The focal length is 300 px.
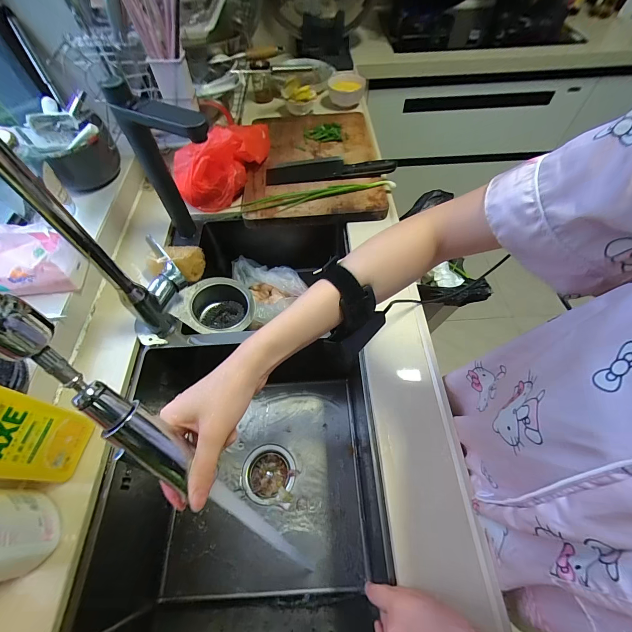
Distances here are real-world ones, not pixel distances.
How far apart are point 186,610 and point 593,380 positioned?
25.21 inches

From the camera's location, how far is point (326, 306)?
0.907 feet

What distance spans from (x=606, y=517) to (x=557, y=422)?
0.057 meters

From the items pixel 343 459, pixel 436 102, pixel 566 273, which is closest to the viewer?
pixel 566 273

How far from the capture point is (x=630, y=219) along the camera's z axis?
18.9 cm

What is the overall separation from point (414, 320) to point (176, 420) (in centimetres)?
40.5

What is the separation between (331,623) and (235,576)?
0.220 metres

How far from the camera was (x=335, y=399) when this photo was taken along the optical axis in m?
0.683

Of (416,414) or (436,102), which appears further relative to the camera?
(436,102)

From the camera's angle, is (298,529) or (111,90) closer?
(111,90)

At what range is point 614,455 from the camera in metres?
0.177

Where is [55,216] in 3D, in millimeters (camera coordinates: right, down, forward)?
(-285, -109, 332)

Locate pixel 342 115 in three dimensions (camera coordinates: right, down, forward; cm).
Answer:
(7.4, -57.3, 86.4)

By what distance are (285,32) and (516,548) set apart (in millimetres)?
1376

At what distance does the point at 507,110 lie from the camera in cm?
133.0

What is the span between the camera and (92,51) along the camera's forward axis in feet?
1.738

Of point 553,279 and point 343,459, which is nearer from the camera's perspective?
point 553,279

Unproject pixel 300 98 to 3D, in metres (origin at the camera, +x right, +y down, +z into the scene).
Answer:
(-0.045, -0.617, 0.858)

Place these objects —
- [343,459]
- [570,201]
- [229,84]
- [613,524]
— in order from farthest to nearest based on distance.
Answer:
[229,84] > [343,459] > [570,201] > [613,524]

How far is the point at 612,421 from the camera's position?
17.8 cm

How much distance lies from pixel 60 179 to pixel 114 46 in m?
0.255

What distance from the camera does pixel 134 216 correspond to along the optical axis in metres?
0.679

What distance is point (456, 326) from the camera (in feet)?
4.886
